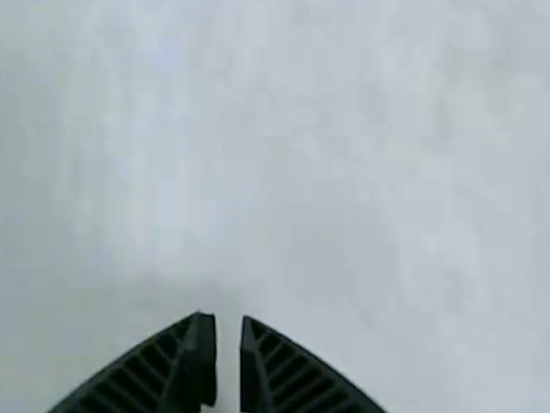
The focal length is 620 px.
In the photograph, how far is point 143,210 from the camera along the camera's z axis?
15.5 centimetres

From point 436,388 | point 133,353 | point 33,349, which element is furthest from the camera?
point 33,349

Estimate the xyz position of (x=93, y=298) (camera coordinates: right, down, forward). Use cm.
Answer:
(-4.6, 2.3, 15.4)

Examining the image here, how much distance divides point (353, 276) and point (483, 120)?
0.149 ft

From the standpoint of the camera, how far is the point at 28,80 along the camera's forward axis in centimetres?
16.7

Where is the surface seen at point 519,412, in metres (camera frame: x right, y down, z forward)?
(0.052, 0.044, 0.132)

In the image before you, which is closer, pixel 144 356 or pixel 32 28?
pixel 144 356

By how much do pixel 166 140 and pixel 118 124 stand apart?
0.56 inches

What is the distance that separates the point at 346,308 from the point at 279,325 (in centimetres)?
1.6

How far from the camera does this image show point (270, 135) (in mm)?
152

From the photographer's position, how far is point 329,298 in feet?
0.468

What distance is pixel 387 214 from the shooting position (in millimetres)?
143

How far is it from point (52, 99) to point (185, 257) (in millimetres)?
57

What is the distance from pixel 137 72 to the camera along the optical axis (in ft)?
0.528

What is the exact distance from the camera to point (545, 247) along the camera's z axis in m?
0.136

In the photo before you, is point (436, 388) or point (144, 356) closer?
point (144, 356)

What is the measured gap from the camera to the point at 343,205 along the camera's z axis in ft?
0.477

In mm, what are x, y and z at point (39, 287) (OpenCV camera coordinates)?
(-61, 21, 158)

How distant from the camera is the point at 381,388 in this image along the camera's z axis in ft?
0.451

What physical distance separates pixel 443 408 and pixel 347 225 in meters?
0.045

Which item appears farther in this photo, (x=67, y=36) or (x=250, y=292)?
(x=67, y=36)

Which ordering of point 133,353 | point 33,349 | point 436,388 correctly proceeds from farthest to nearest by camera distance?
1. point 33,349
2. point 436,388
3. point 133,353

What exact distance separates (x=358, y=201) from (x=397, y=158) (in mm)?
13
